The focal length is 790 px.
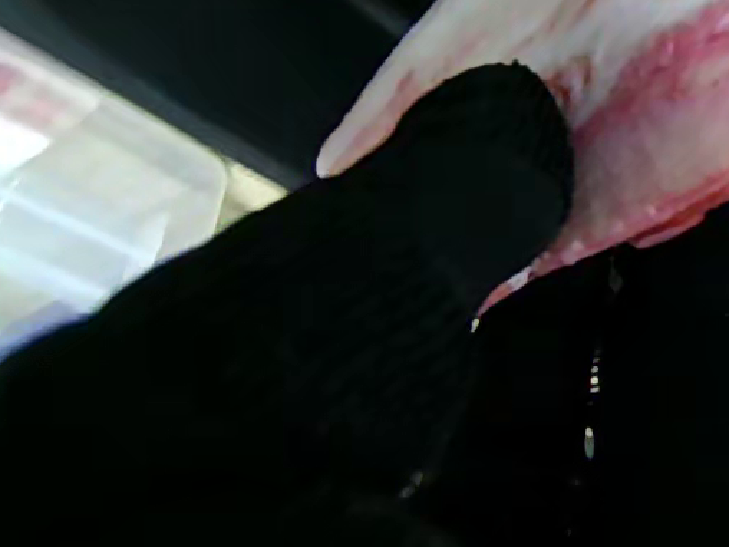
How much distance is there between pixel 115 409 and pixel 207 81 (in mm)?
135

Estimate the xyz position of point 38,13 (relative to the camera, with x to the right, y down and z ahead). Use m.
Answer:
(-0.057, -0.048, 0.159)

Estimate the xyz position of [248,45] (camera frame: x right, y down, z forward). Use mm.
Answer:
(-26, -54, 195)

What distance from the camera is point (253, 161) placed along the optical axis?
0.642 feet

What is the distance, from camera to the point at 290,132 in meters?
0.199

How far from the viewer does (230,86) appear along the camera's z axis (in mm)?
190

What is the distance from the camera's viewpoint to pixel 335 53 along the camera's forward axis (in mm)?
212

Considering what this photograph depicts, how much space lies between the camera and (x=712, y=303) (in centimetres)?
11.1

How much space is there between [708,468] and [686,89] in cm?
5.2

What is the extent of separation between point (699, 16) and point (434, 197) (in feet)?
0.148

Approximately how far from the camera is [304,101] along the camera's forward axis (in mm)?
204

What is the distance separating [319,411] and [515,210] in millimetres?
28

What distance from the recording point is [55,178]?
1.038 ft

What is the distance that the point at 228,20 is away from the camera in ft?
0.628

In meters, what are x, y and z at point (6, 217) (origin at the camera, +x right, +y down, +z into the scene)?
(-0.091, -0.016, 0.240)

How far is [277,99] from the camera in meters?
0.198

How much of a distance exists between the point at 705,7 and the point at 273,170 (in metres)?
0.125
